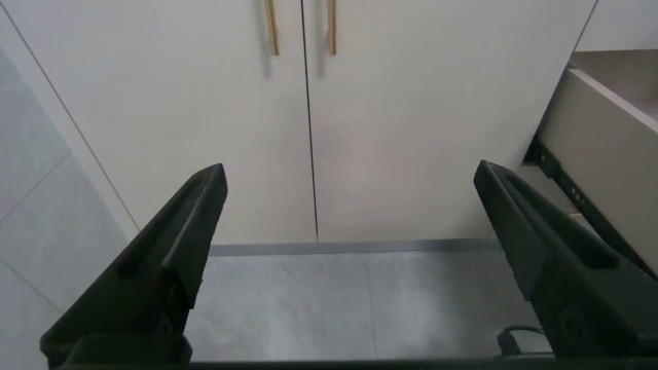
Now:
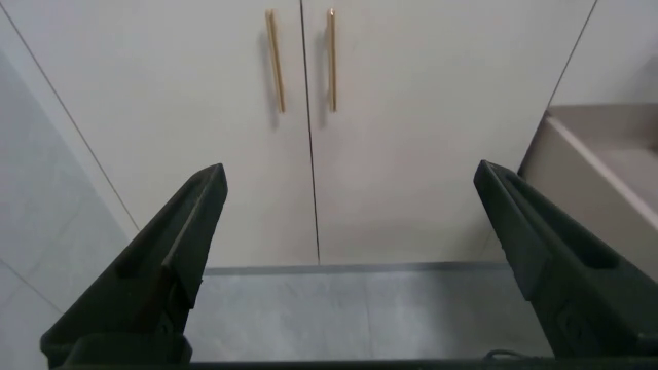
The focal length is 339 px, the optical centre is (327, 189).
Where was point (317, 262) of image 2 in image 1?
[315, 240]
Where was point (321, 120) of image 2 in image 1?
[320, 69]
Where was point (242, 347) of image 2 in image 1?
[234, 330]
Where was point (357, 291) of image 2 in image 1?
[357, 271]
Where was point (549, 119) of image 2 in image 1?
[573, 71]
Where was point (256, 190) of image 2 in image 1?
[248, 153]
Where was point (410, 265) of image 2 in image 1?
[413, 243]
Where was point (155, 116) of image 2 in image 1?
[134, 62]
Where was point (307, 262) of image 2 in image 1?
[306, 240]
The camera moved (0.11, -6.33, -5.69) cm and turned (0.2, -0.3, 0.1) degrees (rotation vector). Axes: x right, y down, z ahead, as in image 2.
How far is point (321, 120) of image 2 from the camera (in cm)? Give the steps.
Same point in image 1: (320, 69)
Lens distortion: small
Without the rotation = (320, 69) rotated by (-0.2, 0.3, -0.1) degrees = (322, 70)
Shift in y = 70 - 120 = -50 px
Pixels from centre = 70 - 189 = -119 px
Depth = (focal length × move down - pixels from centre × move ahead) / shift = (339 × (-6.33) - (-119) × (-5.69)) / (-50) = (-2145.87 - 677.11) / (-50) = -2822.98 / (-50) = 56.5 cm
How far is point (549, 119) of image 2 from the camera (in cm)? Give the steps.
Same point in image 1: (573, 71)
Lens distortion: small
Without the rotation = (573, 71) rotated by (-0.2, 0.3, -0.1) degrees = (575, 71)
Shift in y = 71 - 119 = -48 px
Pixels from centre = 71 - 189 = -118 px
Depth = (focal length × move down - pixels from centre × move ahead) / shift = (339 × (-6.33) - (-118) × (-5.69)) / (-48) = (-2145.87 - 671.42) / (-48) = -2817.29 / (-48) = 58.7 cm
